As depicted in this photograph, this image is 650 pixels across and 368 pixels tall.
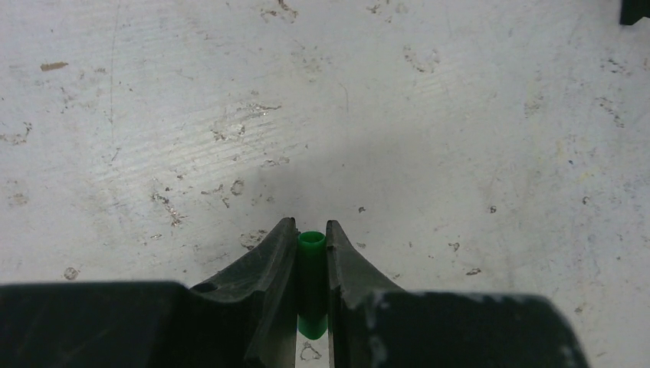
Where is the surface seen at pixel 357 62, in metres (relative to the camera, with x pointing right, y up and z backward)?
(0.021, 0.077, -0.202)

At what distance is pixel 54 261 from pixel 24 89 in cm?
9.1

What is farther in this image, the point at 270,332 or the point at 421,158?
the point at 421,158

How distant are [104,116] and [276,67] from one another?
0.097 m

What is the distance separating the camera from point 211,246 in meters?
0.191

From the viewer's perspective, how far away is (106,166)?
0.584ft

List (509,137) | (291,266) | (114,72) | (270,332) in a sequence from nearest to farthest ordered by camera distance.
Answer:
(270,332)
(291,266)
(114,72)
(509,137)

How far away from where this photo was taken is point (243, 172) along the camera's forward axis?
0.192m

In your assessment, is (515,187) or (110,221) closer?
(110,221)

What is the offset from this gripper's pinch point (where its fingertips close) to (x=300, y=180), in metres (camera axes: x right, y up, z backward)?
(-0.008, 0.021, -0.050)

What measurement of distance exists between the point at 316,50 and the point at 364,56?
0.099 feet

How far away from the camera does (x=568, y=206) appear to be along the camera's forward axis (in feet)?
0.783

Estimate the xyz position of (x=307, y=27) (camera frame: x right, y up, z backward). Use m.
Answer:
(-0.009, 0.095, -0.195)

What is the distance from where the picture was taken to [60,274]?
17.6 centimetres

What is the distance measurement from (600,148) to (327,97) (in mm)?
207

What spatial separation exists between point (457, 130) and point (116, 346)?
222mm

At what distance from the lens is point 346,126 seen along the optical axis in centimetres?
20.3

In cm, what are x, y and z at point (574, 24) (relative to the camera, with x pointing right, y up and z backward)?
(17.7, 11.5, -23.1)

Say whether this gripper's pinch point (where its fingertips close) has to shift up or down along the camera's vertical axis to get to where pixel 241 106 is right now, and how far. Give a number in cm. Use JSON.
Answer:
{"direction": "up", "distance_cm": 6.4}

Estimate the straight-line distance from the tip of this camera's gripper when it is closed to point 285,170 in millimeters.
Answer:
58

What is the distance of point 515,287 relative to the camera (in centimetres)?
23.4

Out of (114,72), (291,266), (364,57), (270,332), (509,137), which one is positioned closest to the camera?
(270,332)

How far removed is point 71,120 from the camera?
17.4 centimetres

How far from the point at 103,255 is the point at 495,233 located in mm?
245

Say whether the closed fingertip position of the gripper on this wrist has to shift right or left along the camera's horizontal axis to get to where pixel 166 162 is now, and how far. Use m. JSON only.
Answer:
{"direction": "left", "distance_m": 0.082}

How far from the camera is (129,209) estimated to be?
0.181 metres

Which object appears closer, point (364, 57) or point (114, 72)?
point (114, 72)
